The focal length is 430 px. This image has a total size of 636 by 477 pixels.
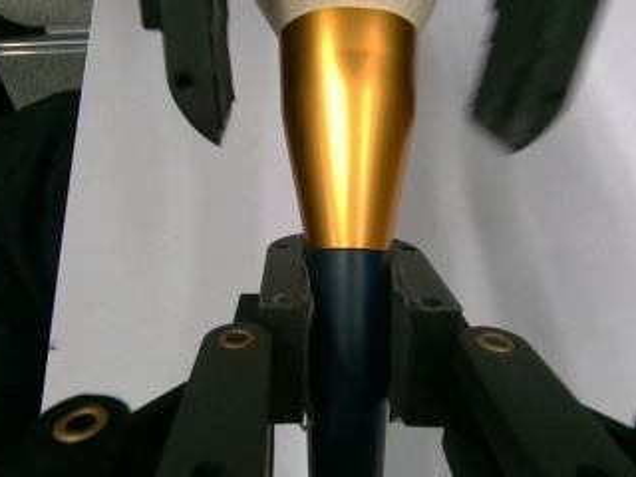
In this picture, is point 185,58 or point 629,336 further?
point 629,336

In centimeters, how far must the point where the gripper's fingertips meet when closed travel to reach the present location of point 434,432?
7.7

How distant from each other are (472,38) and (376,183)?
0.194 meters

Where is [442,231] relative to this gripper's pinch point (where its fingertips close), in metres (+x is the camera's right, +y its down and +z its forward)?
(0.048, -0.011, 0.071)

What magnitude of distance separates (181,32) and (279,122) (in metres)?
0.132

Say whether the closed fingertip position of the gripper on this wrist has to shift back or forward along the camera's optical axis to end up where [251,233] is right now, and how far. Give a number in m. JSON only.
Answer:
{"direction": "forward", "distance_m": 0.063}

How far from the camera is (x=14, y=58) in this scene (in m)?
0.865

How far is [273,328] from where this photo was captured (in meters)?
0.065

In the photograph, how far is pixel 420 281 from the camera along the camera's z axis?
74mm

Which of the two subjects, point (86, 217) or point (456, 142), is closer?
point (86, 217)

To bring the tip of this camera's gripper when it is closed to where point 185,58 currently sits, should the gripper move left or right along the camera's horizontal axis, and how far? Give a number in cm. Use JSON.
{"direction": "left", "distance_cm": 2.6}

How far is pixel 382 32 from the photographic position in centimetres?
7.9

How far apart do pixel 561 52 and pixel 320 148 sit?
0.049 metres

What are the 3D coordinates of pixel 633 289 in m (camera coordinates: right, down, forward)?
(0.127, 0.021, 0.179)

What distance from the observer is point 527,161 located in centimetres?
20.2

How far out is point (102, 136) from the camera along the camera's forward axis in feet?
0.624

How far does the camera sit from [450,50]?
22.8cm

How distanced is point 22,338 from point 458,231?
229 mm

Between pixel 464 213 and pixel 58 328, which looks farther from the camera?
pixel 464 213

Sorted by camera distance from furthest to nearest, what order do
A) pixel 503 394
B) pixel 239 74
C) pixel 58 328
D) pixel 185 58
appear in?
pixel 239 74 → pixel 58 328 → pixel 185 58 → pixel 503 394

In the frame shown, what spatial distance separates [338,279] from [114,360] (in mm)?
113

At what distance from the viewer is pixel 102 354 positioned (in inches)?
5.94

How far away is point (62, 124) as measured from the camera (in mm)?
270

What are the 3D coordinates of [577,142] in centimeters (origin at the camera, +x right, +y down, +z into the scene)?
(12.3, -4.6, 20.9)

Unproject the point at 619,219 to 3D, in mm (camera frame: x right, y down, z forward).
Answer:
(131, -8, 193)

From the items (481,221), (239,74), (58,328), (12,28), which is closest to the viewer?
(58,328)
